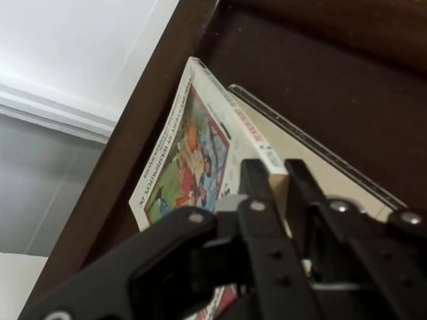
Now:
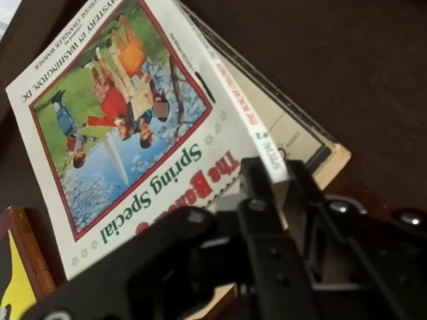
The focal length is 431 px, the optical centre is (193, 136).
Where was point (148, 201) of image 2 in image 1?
hidden
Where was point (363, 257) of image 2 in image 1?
on the gripper
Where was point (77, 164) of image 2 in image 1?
hidden
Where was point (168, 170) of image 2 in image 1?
hidden
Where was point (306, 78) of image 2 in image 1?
[408, 185]
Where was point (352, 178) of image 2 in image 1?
out of view
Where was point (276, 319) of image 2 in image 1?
on the gripper
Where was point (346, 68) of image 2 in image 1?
out of view
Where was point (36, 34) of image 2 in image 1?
[135, 140]
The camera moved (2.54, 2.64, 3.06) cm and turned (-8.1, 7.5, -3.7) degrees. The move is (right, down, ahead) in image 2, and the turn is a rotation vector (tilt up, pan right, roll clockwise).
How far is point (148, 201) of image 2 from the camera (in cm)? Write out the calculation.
Match in image 1: hidden, so can't triangulate
Estimated depth ~ 21.8 cm
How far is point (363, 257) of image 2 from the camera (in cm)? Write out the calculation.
Match in image 1: it moves with the camera, so can't triangulate
Estimated depth ~ 9.6 cm
